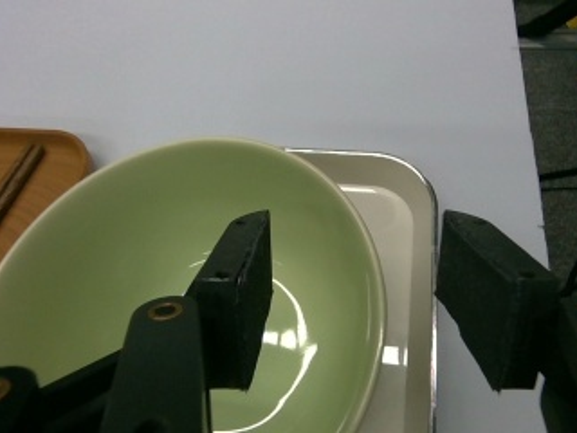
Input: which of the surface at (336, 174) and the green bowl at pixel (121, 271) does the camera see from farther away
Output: surface at (336, 174)
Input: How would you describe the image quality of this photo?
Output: Slightly soft and grainy, with shiny reflections.
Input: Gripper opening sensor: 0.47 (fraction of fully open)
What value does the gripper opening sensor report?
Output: The gripper opening sensor reports 0.47 of fully open.
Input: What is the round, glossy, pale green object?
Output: It is a bowl.
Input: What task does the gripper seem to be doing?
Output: Grasping or placing a piece of tableware.
